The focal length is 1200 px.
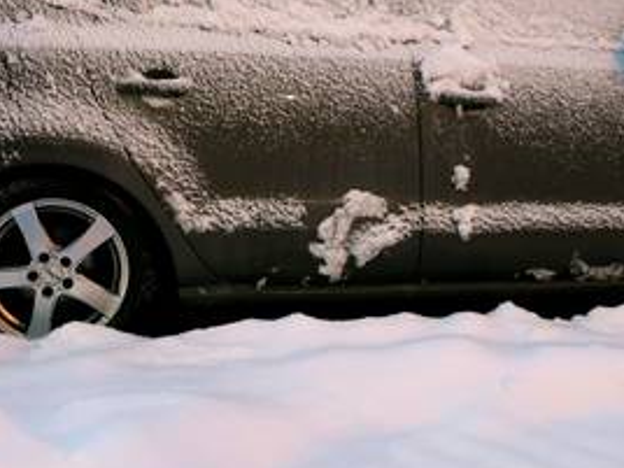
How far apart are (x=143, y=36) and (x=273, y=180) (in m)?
0.61

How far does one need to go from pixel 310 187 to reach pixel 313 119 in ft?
0.71

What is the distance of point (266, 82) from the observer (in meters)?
3.82

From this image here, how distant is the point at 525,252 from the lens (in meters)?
3.86

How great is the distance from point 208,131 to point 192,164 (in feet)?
0.38

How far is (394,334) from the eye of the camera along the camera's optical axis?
11.9 feet

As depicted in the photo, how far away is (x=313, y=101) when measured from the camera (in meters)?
3.82

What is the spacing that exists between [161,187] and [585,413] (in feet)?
4.96

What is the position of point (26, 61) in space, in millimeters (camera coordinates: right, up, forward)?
(-880, 538, 3832)

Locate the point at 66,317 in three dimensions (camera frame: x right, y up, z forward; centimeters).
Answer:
(-77, -26, 392)

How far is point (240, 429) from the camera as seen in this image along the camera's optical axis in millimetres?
2975

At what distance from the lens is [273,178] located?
385 centimetres

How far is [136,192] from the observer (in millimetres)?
3844

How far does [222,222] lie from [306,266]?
301 mm

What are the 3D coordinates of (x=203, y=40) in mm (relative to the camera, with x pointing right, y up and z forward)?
(-341, 612, 3830)

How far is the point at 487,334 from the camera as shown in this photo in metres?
3.61

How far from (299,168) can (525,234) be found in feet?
2.49

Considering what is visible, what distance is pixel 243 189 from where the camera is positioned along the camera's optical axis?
3.86 metres
